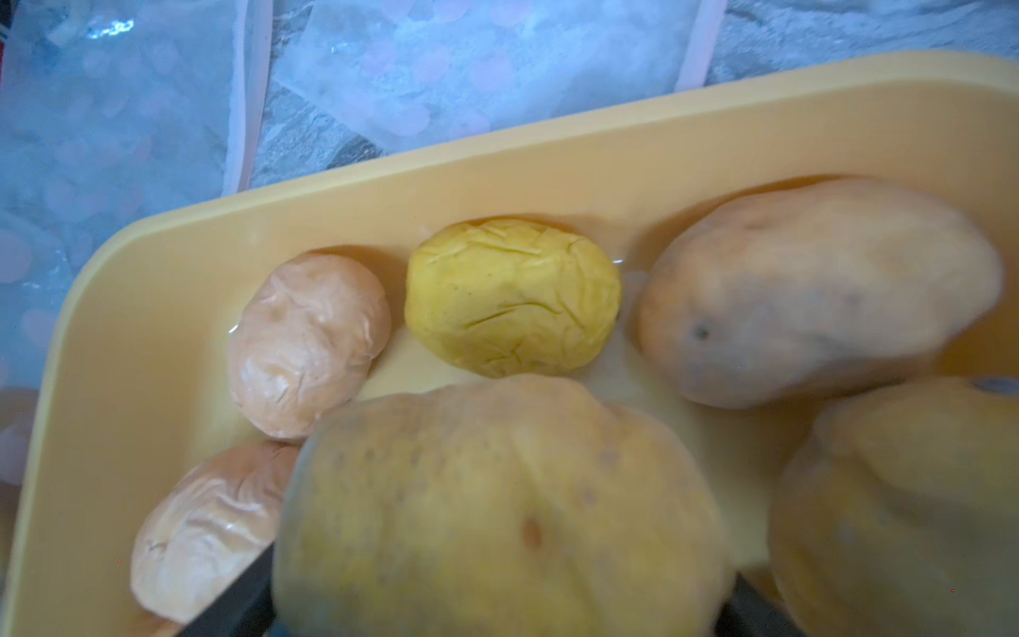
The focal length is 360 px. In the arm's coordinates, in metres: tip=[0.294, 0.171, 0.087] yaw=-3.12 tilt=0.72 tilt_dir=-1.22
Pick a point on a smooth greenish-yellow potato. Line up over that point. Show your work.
Smooth greenish-yellow potato: at (893, 525)
Where the gripper would land: (532, 469)
Error right in the picture ≈ 0.091 m
Error up in the picture ≈ 0.004 m
Picture right, in the arm's axes = (cos(yaw), sin(yaw)) = (cos(-3.12), sin(-3.12)) = (-1.000, -0.022)
Picture up, in the arm's axes = (-sin(yaw), cos(yaw)) = (0.022, -1.000)
Move = error right * picture right + error up * picture up = 0.091 * (-1.000, -0.022) + 0.004 * (0.022, -1.000) = (-0.091, -0.006) m
Target = tip + move = (0.294, 0.171) + (-0.091, -0.006) = (0.203, 0.165) m
Length of the move = sqrt((-0.091)^2 + (-0.006)^2) = 0.091 m
Lined up before the move (within 0.02 m)? 0.091 >= 0.02, so no
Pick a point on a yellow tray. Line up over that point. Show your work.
Yellow tray: at (143, 386)
Where the gripper would land: (532, 469)
Error right in the picture ≈ -0.187 m
Error up in the picture ≈ 0.033 m
Picture right, in the arm's axes = (cos(yaw), sin(yaw)) = (cos(-3.12), sin(-3.12)) = (-1.000, -0.022)
Picture up, in the arm's axes = (-sin(yaw), cos(yaw)) = (0.022, -1.000)
Move = error right * picture right + error up * picture up = -0.187 * (-1.000, -0.022) + 0.033 * (0.022, -1.000) = (0.188, -0.029) m
Target = tip + move = (0.294, 0.171) + (0.188, -0.029) = (0.482, 0.142) m
Length of the move = sqrt(0.188^2 + (-0.029)^2) = 0.190 m
Lined up before the move (within 0.02 m)? 0.190 >= 0.02, so no
